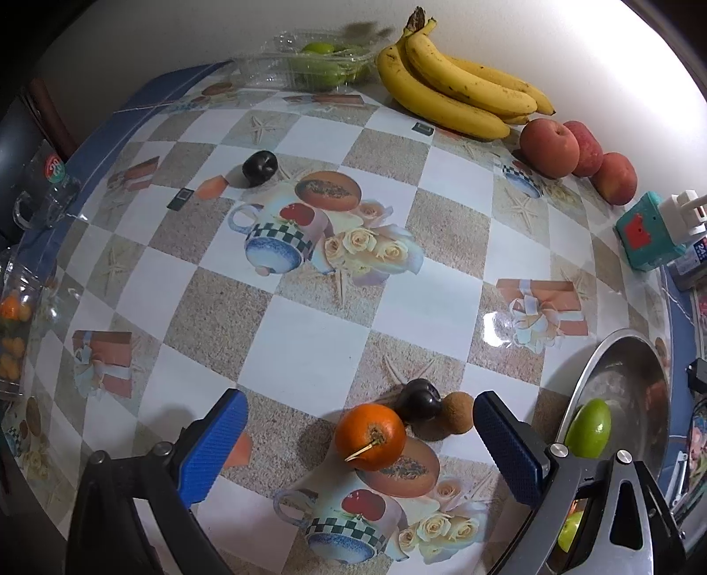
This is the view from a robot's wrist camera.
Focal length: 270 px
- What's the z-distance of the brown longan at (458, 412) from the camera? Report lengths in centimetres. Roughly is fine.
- About 14 cm.
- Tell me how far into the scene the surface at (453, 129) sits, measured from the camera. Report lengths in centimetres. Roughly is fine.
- About 23 cm.
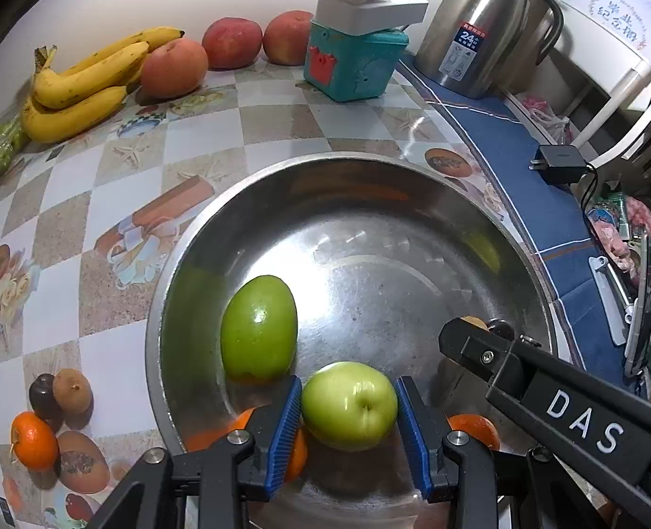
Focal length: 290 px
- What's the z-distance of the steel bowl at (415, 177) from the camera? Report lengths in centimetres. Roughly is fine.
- About 19 cm.
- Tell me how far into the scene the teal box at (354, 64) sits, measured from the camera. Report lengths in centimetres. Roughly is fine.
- About 23 cm.
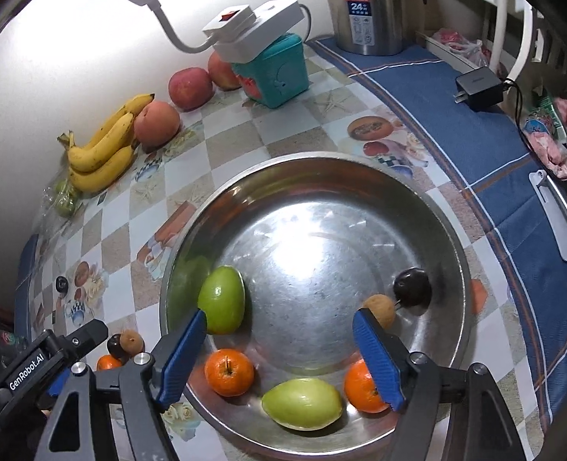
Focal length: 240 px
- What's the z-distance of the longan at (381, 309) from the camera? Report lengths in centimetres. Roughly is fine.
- About 14 cm.
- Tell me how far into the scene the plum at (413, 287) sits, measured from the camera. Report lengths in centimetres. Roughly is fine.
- About 14 cm.
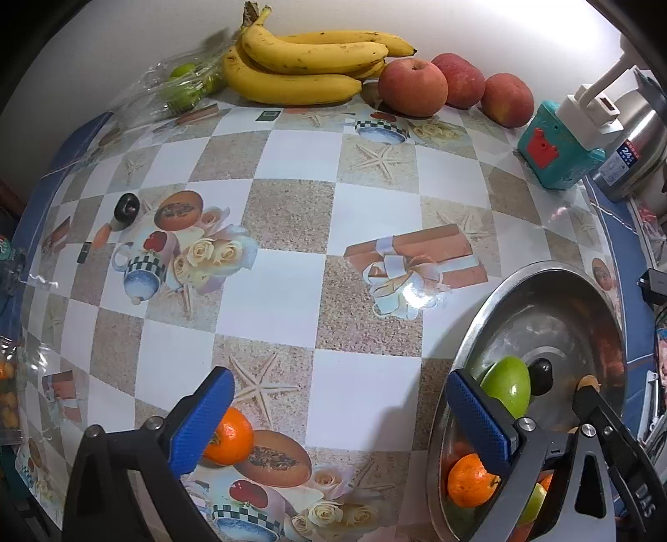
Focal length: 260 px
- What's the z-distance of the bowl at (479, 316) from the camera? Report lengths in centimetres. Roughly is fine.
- About 13 cm.
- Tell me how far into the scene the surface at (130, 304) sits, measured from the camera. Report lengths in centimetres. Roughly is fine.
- About 16 cm.
